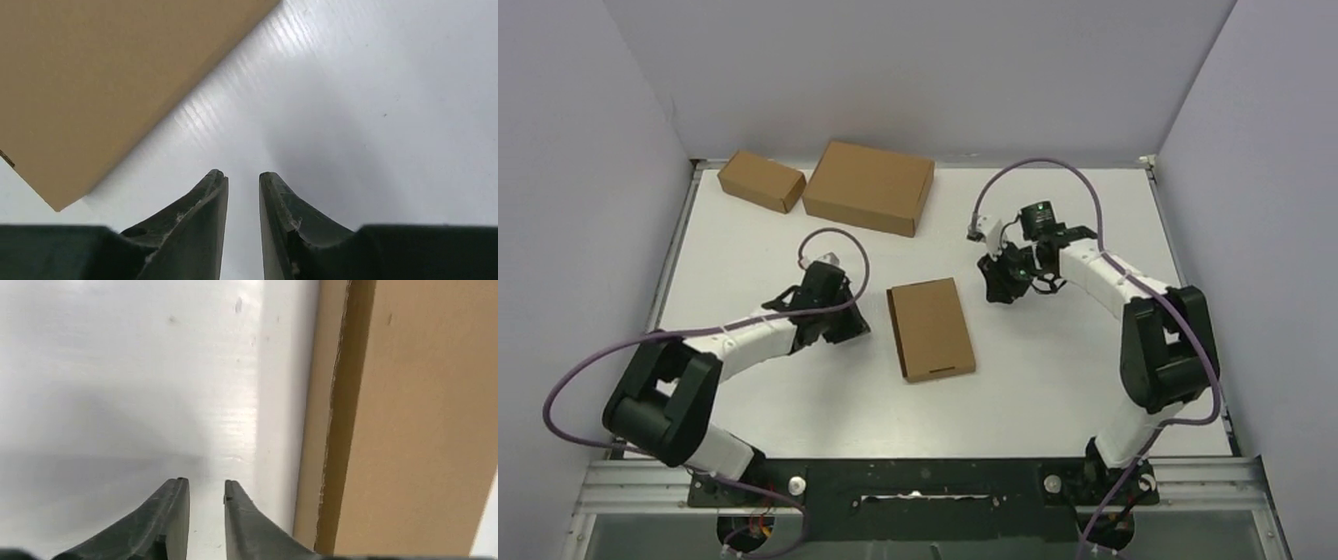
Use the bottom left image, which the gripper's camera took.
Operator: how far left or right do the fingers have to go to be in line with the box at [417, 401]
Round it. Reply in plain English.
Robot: Measured left/right from the fingertips, the box at [417, 401] sits 10 cm to the right.
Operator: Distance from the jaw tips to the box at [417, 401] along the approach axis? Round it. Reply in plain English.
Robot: The remaining forward travel before the fingers are even with the box at [417, 401] is 4 cm.
